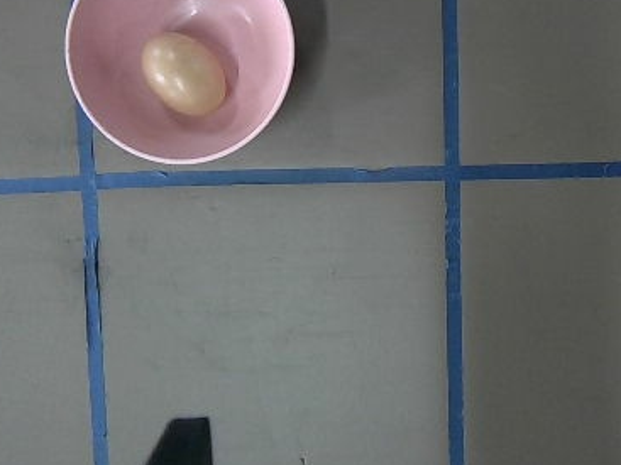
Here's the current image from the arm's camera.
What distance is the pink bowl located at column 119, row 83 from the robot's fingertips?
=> The gap between the jaw tips and the pink bowl located at column 119, row 83 is about 0.391 m.
